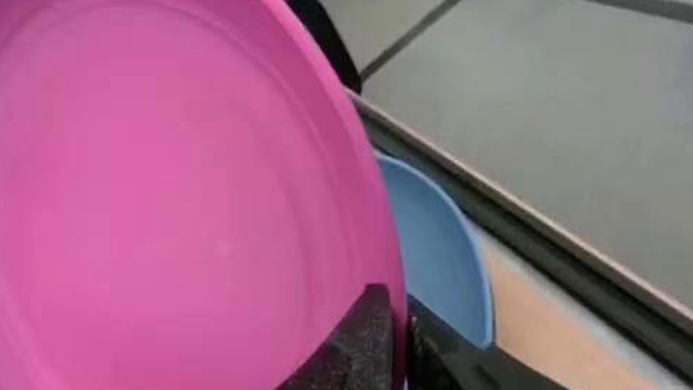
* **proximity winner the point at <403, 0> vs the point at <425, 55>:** The point at <425, 55>.
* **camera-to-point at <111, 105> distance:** 0.15 meters.
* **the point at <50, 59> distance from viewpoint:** 0.15 meters.
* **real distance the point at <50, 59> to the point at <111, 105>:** 0.03 meters.
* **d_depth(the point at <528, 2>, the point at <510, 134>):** 0.31 meters.
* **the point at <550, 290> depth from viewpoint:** 0.22 meters.
